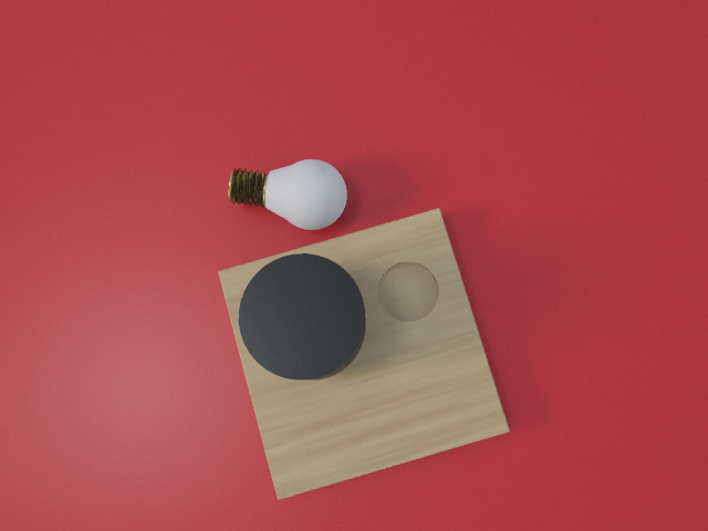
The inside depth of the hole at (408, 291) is 0.4 cm.
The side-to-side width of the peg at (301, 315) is 4.7 cm.
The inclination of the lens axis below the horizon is 81°.
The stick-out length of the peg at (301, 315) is 5.0 cm.
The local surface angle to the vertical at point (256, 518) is 90°.
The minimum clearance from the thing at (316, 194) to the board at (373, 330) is 0.6 cm.
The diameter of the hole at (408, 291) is 2.7 cm.
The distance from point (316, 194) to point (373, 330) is 6.4 cm.
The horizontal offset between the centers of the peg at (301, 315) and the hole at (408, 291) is 4.5 cm.
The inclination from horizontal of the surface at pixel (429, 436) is 0°.
